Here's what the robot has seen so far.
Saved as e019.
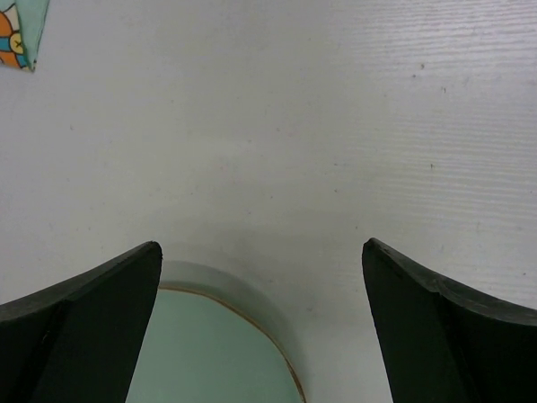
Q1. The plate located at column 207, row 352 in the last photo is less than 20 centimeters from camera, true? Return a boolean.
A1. False

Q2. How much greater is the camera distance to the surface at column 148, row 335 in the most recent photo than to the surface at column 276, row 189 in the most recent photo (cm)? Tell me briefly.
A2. Estimated 6.4 centimeters.

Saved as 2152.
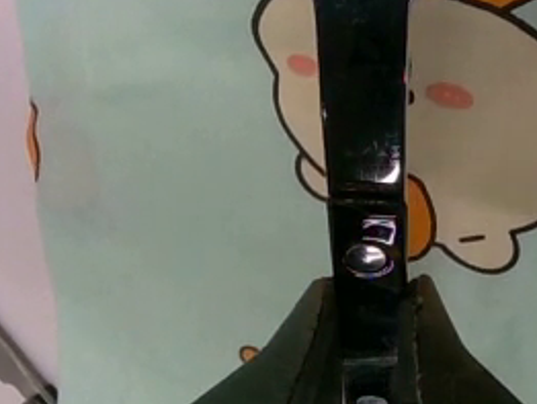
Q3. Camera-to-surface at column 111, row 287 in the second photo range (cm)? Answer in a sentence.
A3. I'd say 24.6 centimeters.

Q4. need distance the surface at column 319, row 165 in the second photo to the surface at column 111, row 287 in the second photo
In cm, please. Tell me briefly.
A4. 9.2 centimeters

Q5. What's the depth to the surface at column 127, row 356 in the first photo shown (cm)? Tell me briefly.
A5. Somewhere near 11.6 centimeters.

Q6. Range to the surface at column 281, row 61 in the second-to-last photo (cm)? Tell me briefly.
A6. Looks like 22.2 centimeters.

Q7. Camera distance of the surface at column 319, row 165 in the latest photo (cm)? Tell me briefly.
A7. Depth: 18.2 centimeters.

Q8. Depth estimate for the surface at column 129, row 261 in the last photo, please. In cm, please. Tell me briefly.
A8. Approximately 23.6 centimeters.

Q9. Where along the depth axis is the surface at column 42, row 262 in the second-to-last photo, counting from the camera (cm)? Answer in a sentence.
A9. I'd say 32.5 centimeters.

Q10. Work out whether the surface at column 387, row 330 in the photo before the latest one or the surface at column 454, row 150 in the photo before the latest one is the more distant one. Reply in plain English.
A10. Farther: the surface at column 454, row 150 in the photo before the latest one

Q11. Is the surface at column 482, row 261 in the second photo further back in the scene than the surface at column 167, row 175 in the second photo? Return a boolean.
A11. False

